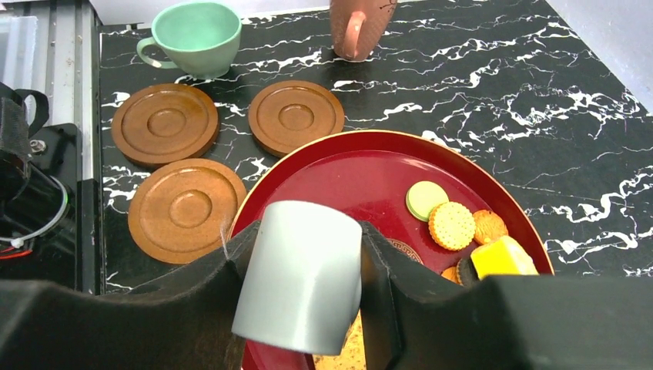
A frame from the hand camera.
### Given the tray at (x=352, y=173) and the teal cup, which one is closer to the end-effector's fingertips?
tray

### Answer left or right: which side of the round yellow biscuit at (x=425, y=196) is the hand on in the photo?
left

### To get the teal cup onto the round yellow biscuit, is the required image direction down or up?
down

